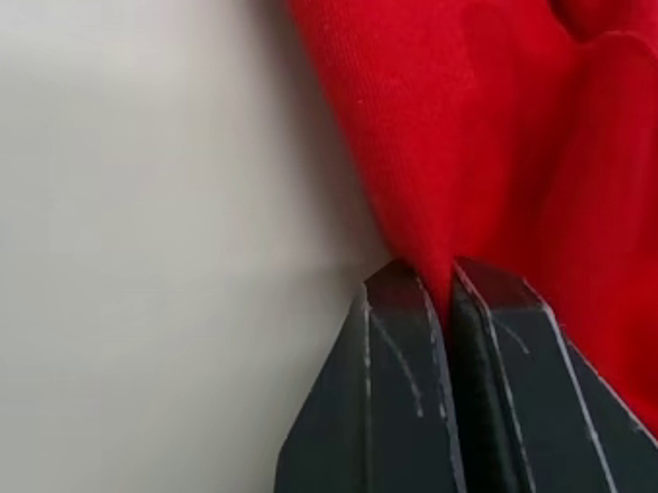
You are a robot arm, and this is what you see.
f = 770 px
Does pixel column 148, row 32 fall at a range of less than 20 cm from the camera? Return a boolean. true
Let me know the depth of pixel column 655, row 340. Roughly 10.5 cm from the viewpoint.
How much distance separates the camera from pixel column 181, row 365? Roughly 9.0 cm.
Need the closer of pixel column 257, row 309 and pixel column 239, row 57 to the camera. The nearer one is pixel column 257, row 309.
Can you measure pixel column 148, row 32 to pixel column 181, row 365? Just about 5.4 cm.
